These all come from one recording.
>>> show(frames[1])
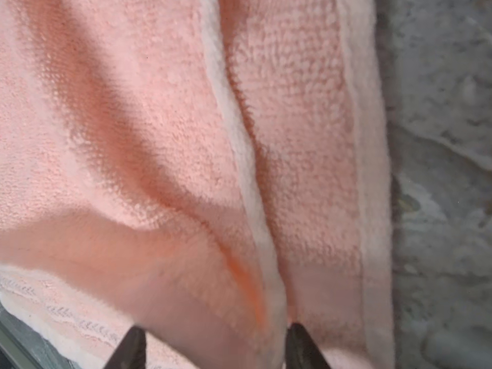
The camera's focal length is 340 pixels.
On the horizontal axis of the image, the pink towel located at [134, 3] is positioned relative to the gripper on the left.
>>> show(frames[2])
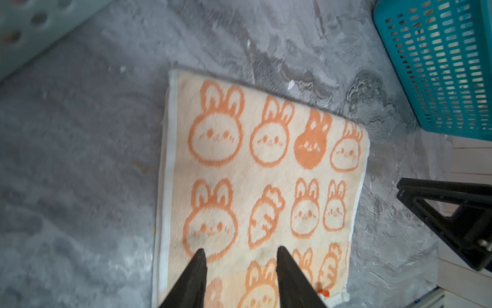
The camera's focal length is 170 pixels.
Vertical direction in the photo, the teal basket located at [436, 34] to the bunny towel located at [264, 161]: down.
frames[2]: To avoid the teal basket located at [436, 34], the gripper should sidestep left.
